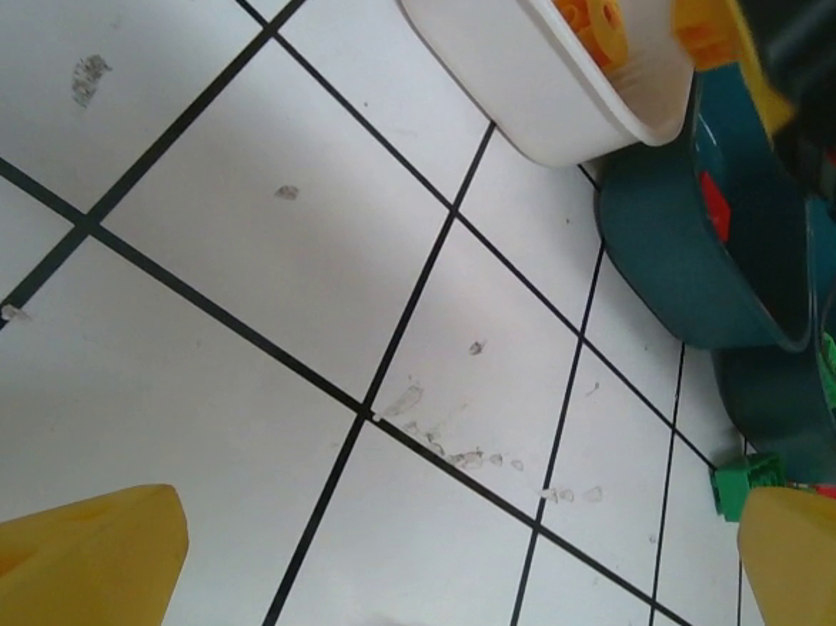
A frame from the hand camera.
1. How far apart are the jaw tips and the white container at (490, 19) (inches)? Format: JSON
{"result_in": 8.1}
